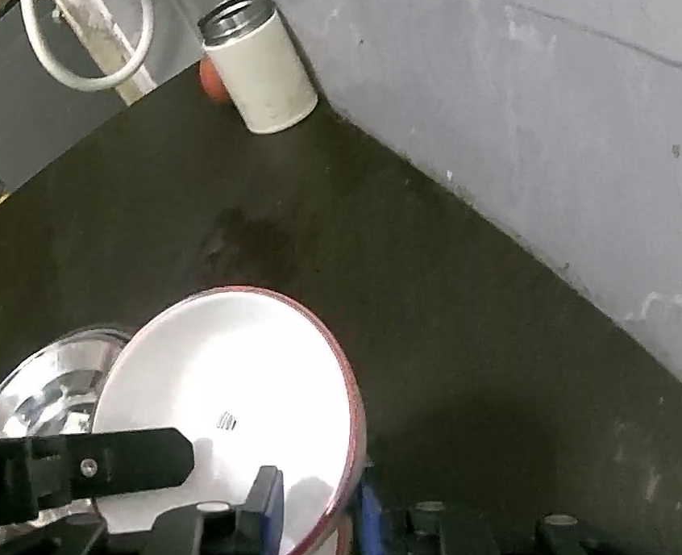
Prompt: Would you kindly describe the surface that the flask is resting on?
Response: It is resting on a dark, flat surface next to a grey wall.

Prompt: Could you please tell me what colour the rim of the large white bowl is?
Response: Red or reddish-brown

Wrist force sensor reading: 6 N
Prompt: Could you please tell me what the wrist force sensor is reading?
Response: 6 N

Prompt: Distance of the steel plate at pixel (45, 382) from the lens?
Response: 35.2 cm.

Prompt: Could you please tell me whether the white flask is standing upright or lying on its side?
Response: Standing upright

